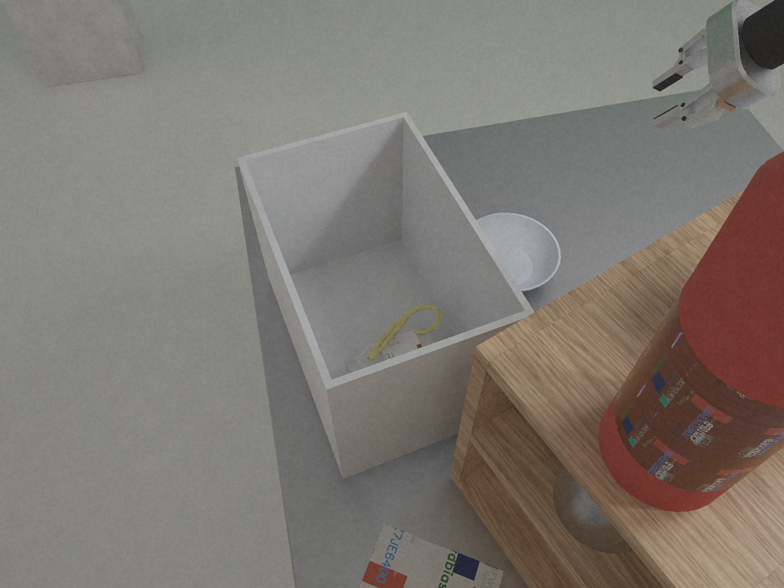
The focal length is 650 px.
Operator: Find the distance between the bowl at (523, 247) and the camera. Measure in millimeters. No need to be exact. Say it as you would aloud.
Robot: nine hundred five millimetres
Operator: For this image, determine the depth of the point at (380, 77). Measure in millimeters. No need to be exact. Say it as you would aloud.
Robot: two thousand one hundred fifty-three millimetres
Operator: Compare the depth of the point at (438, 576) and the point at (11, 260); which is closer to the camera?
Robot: the point at (438, 576)
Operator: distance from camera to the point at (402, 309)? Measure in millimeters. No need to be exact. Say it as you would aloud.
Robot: eight hundred fifty millimetres
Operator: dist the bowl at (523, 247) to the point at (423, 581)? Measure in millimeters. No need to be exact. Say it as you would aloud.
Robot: four hundred sixty-two millimetres
